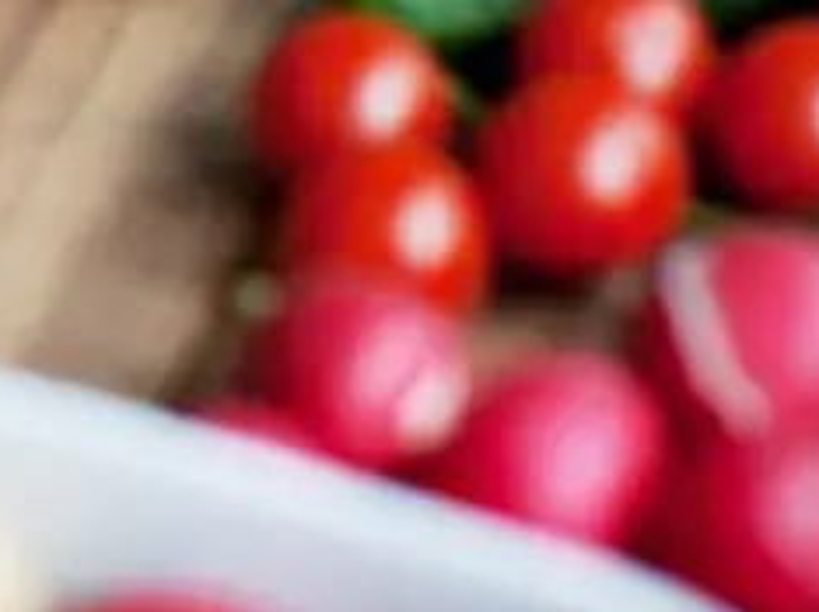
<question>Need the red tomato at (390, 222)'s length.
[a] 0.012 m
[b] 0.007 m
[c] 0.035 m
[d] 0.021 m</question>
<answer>c</answer>
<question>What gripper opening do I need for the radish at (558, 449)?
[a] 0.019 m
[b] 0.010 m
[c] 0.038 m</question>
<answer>c</answer>
